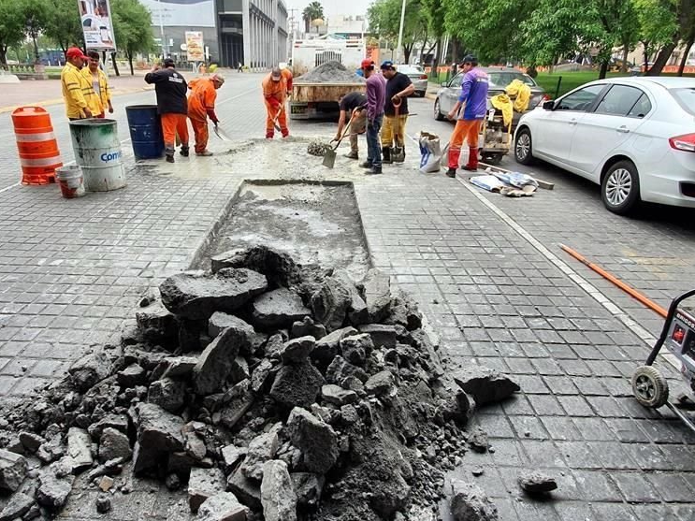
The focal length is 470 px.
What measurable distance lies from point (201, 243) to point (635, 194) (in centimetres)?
548

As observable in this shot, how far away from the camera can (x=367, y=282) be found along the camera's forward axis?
12.0ft

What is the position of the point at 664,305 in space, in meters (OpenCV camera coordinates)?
(2.76, 0.39, 4.17)

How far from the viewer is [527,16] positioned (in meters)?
18.9

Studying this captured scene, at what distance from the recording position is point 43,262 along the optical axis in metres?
4.45

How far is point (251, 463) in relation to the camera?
2.14 m

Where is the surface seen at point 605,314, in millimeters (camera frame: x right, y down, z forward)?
(2149, 450, 3981)

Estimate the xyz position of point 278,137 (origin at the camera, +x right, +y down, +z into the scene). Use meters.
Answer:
(-1.73, -3.05, 11.63)

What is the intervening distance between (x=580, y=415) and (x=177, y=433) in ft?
7.47

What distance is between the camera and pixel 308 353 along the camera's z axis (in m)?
2.55

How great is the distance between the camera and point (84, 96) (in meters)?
7.67

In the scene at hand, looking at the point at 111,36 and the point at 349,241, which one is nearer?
the point at 349,241

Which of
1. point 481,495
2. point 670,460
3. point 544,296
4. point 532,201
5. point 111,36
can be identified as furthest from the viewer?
point 111,36

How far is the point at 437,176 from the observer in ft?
27.4

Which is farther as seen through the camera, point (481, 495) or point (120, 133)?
point (120, 133)

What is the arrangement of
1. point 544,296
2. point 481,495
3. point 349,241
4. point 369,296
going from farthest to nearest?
1. point 349,241
2. point 544,296
3. point 369,296
4. point 481,495

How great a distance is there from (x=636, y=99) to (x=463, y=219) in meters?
2.95

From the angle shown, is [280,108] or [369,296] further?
[280,108]

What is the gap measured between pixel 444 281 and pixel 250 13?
81.7m

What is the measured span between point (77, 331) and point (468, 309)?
301 cm

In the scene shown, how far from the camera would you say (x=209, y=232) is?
17.5ft

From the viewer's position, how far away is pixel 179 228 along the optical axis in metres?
5.41

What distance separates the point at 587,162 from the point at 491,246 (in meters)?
3.06
